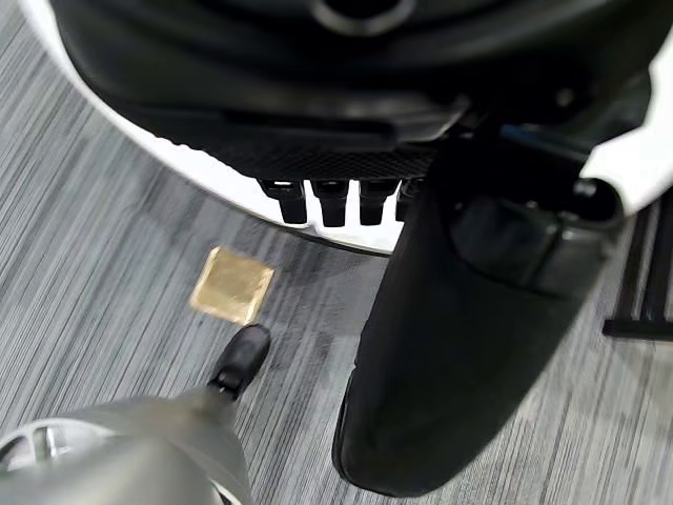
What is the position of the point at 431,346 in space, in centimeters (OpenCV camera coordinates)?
(1.5, 1.5, 6.1)

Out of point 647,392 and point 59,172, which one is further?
point 647,392

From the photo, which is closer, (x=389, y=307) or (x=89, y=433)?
(x=389, y=307)

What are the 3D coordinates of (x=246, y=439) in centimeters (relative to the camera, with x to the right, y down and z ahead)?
(-20.0, 32.4, 60.1)

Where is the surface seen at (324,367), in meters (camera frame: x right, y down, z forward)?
(-0.058, 0.204, 0.641)

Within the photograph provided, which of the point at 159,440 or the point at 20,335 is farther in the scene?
the point at 20,335

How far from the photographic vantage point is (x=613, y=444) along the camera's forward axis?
761 millimetres

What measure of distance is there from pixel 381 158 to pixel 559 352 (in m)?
0.87

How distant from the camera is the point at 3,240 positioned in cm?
56.7

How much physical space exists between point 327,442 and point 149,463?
50.5 centimetres

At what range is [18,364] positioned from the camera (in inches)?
21.58

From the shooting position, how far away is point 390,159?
6.3 cm

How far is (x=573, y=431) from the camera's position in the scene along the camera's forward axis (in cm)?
74.0

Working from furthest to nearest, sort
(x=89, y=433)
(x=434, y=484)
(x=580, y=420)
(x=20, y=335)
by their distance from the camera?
(x=580, y=420) > (x=20, y=335) > (x=89, y=433) > (x=434, y=484)

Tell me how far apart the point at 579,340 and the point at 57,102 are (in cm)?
124.0

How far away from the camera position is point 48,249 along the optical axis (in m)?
0.58

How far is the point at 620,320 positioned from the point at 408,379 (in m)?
0.86

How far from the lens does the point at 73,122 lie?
618 mm

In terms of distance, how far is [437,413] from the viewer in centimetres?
6.9

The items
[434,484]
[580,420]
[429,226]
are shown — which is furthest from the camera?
[580,420]

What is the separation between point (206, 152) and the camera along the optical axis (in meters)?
0.07

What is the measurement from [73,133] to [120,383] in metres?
0.49

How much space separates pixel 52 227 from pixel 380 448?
764mm
